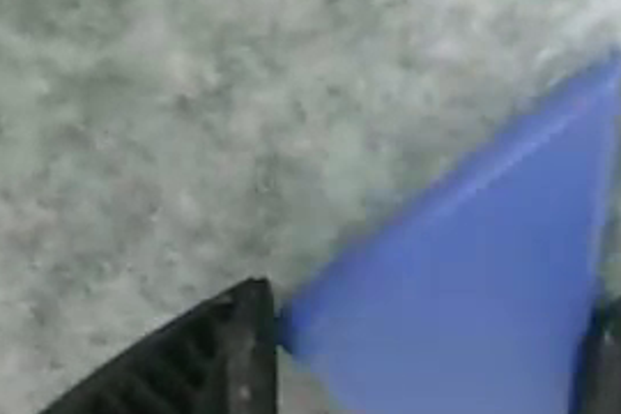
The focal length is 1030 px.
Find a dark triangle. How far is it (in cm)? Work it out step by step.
Position in the image: (491, 267)
Opposite edges: (316, 278), (591, 319)
Apparent size = √((591 − 316)² + (319 − 278)²) = 278 px
Physical size ≈ 3.1 cm
Distance from the camera = focal length × physical size / apparent size = 1030 × 3.1 / 278 = 11.5 cm
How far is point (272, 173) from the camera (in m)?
0.12
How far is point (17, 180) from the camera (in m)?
0.12
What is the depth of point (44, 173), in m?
0.12
